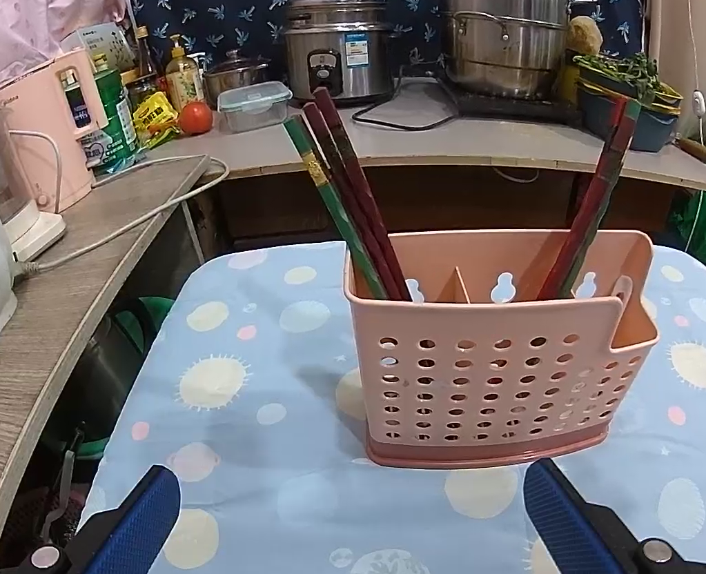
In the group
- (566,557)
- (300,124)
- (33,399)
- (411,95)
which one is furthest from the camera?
(411,95)

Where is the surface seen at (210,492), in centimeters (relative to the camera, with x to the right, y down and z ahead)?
(-10.2, 14.4, 26.4)

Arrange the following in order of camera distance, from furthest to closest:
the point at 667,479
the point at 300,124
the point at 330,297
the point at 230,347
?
the point at 330,297 → the point at 230,347 → the point at 667,479 → the point at 300,124

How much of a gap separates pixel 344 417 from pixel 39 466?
50.8 centimetres

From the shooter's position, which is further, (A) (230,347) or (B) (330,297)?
(B) (330,297)

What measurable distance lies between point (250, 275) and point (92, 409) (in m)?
0.310

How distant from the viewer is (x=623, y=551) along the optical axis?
0.192 feet

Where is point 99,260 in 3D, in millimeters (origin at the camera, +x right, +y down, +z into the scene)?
(-281, -37, 413)

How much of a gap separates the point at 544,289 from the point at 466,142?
51.5 centimetres

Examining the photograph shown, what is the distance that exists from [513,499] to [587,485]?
0.057 m

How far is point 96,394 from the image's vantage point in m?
0.508

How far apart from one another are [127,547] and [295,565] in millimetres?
191

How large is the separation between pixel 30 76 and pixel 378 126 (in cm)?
60.8

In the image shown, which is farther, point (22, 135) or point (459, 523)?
point (22, 135)

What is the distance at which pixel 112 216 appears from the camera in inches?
19.76

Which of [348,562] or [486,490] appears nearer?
[348,562]

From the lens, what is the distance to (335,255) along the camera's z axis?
0.488 m

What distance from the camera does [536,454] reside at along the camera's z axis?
261mm

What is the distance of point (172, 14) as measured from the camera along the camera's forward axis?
961mm

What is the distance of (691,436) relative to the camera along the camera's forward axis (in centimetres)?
24.8

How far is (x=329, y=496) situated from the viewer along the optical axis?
0.846ft

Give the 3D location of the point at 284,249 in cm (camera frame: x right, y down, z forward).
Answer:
(-8.3, -4.7, 51.2)

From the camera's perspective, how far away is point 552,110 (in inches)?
30.12
